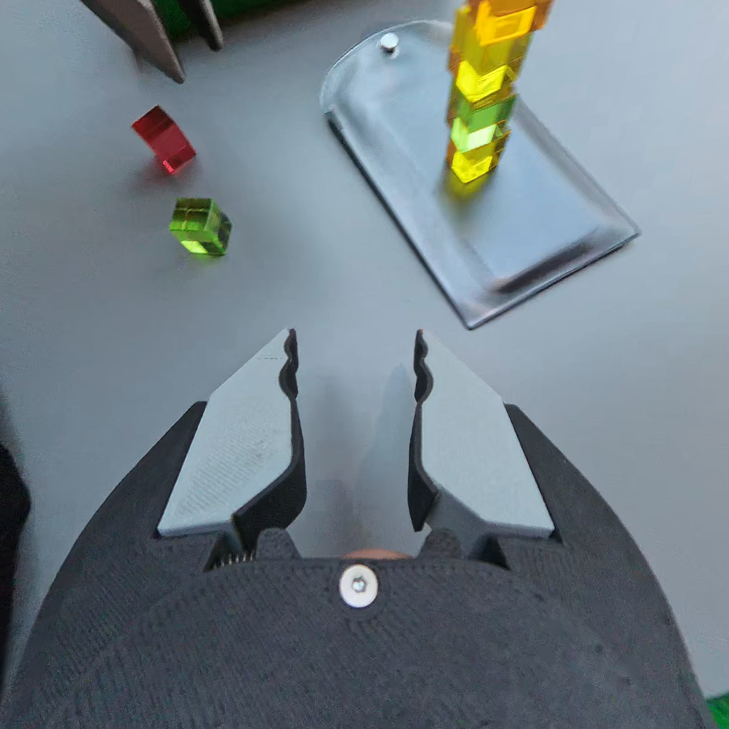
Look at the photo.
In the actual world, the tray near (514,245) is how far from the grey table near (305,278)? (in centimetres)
13.0 centimetres

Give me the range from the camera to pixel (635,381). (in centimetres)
17.7 centimetres

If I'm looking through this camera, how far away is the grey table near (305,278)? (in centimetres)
20.7 centimetres

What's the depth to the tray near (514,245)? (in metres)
0.197 metres

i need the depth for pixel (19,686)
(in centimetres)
4.2 centimetres

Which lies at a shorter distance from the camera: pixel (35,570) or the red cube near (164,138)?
pixel (35,570)

